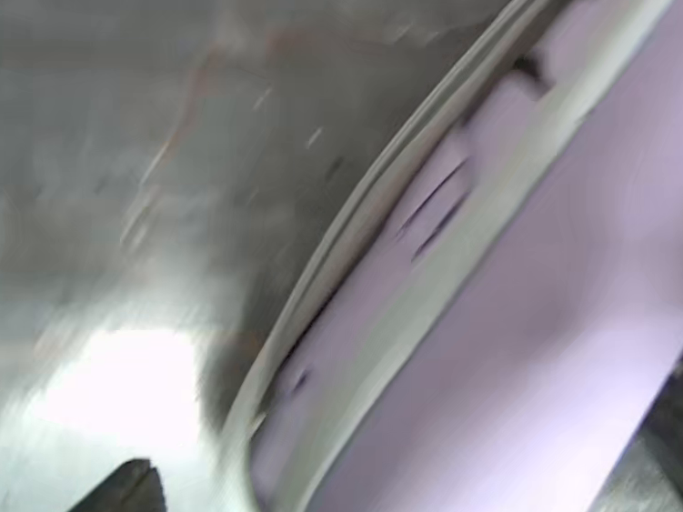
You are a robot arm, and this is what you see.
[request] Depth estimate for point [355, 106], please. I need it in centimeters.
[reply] ~14.3 centimeters.
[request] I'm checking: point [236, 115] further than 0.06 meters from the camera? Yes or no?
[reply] Yes.
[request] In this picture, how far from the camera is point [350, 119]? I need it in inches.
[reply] ~5.7 inches.
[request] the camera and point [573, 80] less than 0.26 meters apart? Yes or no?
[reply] Yes.
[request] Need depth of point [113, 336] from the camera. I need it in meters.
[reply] ~0.142 meters.
